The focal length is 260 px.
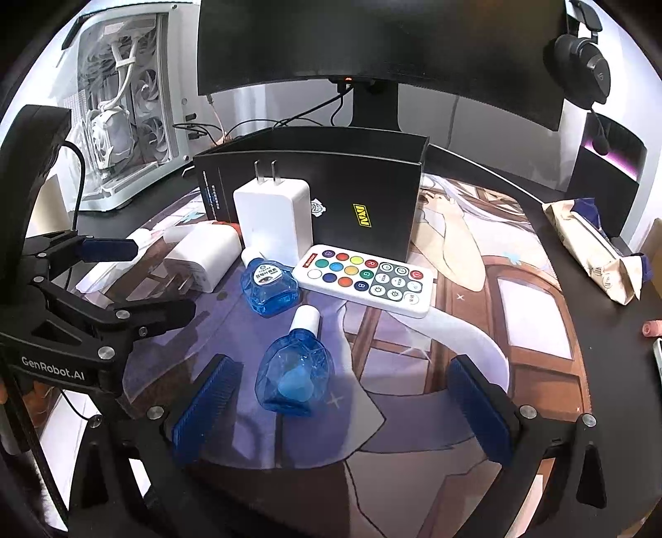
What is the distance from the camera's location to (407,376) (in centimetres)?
11.3

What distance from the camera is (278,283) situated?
13.3 centimetres

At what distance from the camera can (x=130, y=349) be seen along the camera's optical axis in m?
0.075

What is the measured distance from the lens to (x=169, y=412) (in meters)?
0.061

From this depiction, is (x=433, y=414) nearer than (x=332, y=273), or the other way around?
(x=433, y=414)

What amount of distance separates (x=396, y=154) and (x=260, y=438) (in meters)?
0.248

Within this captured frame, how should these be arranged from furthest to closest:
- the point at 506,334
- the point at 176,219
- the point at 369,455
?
1. the point at 176,219
2. the point at 506,334
3. the point at 369,455

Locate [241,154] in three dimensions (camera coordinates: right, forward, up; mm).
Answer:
(-70, 148, 92)

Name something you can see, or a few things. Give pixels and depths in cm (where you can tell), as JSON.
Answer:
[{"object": "monitor", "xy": [372, 37]}, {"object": "illustrated desk mat", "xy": [516, 298], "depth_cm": 14.9}]

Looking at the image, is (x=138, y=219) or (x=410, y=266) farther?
(x=138, y=219)

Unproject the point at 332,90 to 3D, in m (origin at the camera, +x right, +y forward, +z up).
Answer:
(-0.022, 0.434, 0.436)

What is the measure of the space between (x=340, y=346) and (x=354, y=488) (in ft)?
0.229

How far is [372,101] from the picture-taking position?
0.389 meters

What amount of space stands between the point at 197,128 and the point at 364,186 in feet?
1.562

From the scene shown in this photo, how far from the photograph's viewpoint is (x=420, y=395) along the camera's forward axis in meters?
0.105

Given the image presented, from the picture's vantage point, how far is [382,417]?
0.323ft

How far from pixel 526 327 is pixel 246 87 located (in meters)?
0.768

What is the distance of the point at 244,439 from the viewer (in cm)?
8.9
